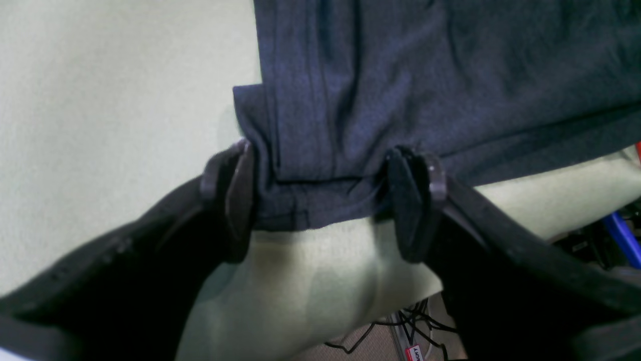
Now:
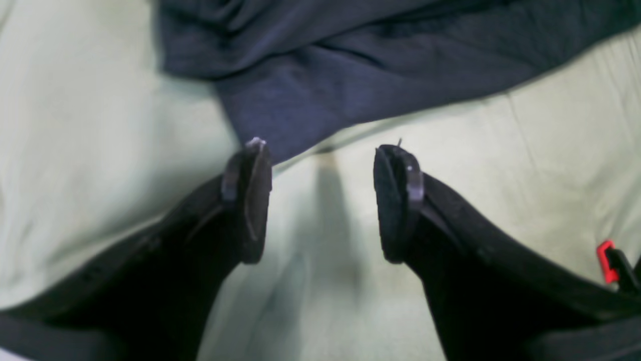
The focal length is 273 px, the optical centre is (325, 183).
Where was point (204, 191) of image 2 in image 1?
on the gripper
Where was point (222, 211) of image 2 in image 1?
on the gripper
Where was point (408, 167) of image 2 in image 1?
on the gripper
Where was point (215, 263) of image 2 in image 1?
on the gripper
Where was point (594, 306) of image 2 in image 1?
on the gripper
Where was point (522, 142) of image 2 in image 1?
out of view
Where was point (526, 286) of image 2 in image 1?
on the gripper
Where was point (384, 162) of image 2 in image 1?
on the gripper
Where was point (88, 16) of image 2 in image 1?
out of view
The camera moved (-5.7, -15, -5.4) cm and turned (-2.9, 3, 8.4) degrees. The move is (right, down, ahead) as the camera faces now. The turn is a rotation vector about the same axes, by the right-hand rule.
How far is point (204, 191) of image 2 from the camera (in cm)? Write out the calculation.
Match in image 1: it moves with the camera, so can't triangulate
Depth: about 8.3 cm
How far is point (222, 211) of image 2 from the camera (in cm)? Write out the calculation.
Match in image 1: it moves with the camera, so can't triangulate
Depth: about 7.7 cm
